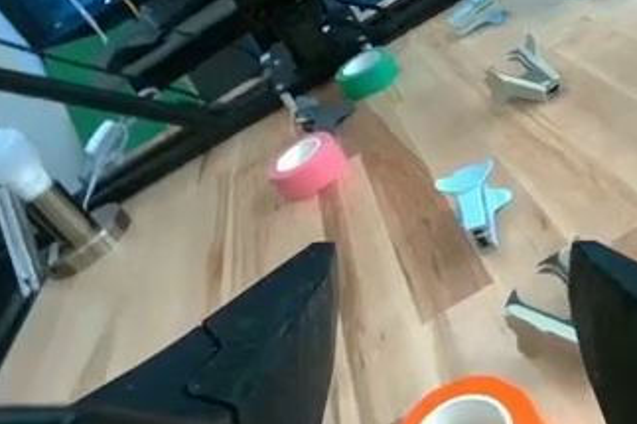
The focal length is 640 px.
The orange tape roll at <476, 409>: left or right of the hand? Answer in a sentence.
The orange tape roll at <476, 409> lies to the gripper's right.
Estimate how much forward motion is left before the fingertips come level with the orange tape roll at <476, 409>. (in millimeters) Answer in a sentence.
The forward offset of the orange tape roll at <476, 409> from the gripper's fingertips along the gripper's axis is 106mm.
